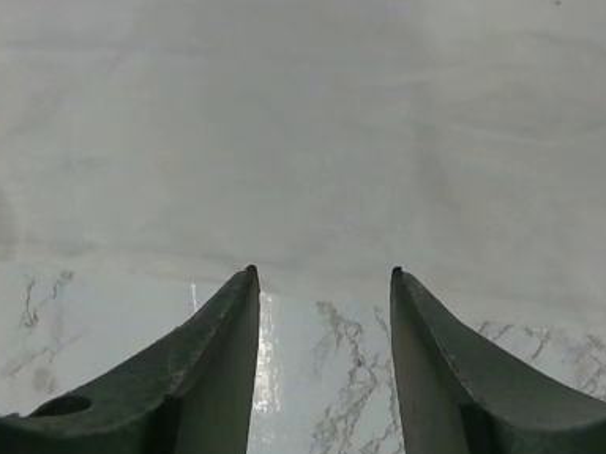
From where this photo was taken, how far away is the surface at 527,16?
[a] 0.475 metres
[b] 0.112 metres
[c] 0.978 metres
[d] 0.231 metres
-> [d] 0.231 metres
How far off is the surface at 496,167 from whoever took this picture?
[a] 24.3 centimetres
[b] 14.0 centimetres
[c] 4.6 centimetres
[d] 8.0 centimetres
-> [a] 24.3 centimetres
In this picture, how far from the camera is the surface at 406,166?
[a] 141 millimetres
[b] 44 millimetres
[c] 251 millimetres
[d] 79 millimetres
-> [c] 251 millimetres
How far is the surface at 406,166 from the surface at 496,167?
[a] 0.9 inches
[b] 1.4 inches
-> [b] 1.4 inches
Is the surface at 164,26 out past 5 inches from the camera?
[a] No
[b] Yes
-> [b] Yes
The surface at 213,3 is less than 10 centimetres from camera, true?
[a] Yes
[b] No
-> [b] No
